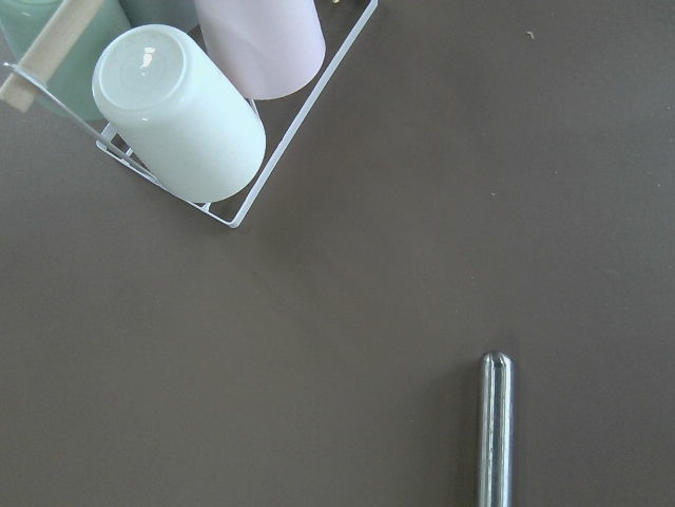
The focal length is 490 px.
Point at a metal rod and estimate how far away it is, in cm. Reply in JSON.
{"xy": [496, 433], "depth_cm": 33.6}
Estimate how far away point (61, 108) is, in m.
0.25
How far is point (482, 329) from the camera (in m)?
0.36
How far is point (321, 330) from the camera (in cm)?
37.1
